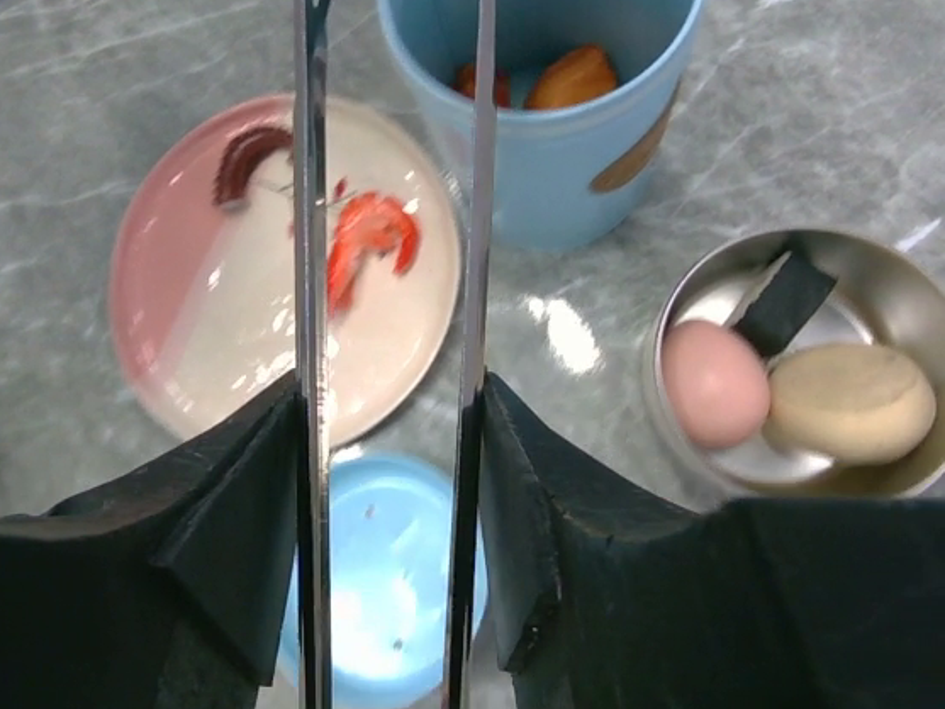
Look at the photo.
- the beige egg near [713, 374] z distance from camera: 28.1 cm
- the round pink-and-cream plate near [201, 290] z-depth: 38.7 cm
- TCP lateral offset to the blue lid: left by 0.8 cm
